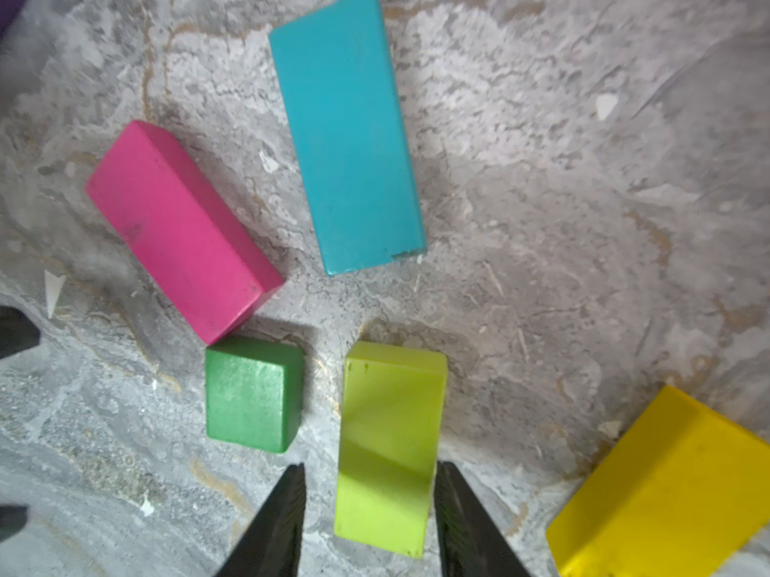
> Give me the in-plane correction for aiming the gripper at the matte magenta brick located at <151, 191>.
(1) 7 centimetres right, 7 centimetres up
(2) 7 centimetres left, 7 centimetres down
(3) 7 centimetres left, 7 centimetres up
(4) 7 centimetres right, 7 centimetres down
3
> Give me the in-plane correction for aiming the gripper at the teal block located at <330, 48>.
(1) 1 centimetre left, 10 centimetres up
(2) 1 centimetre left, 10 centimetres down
1
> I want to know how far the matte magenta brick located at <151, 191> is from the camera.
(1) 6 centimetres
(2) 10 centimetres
2
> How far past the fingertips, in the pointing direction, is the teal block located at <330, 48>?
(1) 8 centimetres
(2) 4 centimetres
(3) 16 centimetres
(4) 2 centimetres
2
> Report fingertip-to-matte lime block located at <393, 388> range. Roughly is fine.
3 centimetres
